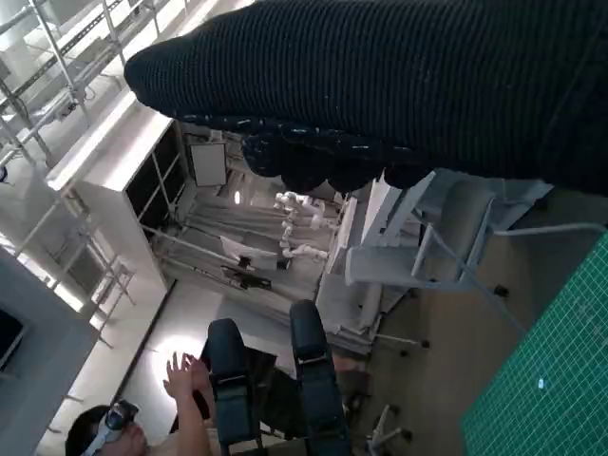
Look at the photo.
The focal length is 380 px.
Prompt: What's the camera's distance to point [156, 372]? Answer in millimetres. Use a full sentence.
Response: The range from the camera to point [156, 372] is 3963 mm.

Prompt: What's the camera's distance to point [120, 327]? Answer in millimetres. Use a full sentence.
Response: Point [120, 327] lies at roughly 4128 mm from the camera.

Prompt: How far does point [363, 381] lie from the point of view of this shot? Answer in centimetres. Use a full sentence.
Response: Point [363, 381] sits 376.0 cm from the camera.

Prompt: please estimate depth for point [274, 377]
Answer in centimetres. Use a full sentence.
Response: The depth of point [274, 377] is 266.8 cm.

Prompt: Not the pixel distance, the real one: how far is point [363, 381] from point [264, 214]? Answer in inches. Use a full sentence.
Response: Measured in 3D, the distance from point [363, 381] to point [264, 214] is 85.6 in.

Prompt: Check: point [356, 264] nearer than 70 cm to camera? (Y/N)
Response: N

